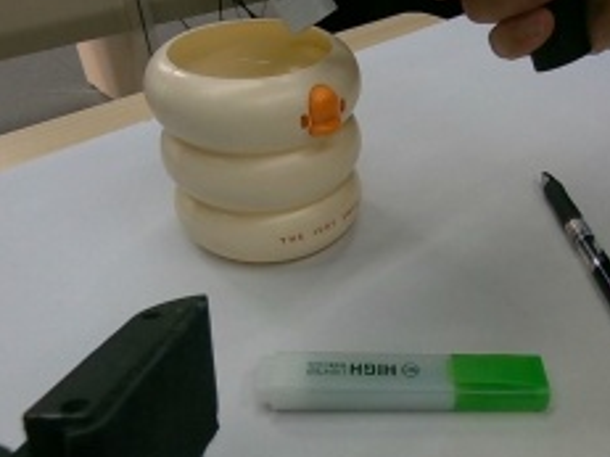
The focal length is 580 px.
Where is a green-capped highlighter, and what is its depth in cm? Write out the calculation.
Pixel: (318, 381)
Edges: (257, 381), (547, 381)
Size in pixels = 547 − 257 = 290 px
Real size ≈ 11.9 cm
Distance from the camera = focal length × real size ÷ size in pixels = 580 × 11.9 ÷ 290 = 23.8 cm
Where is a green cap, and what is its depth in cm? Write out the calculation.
Pixel: (500, 381)
Edges: (452, 383), (547, 383)
Size in pixels = 547 − 452 = 95 px
Real size ≈ 4.0 cm
Distance from the camera = focal length × real size ÷ size in pixels = 580 × 4.0 ÷ 95 = 24.4 cm
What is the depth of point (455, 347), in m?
0.27
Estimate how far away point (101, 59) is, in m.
1.89
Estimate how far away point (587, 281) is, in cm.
30.4
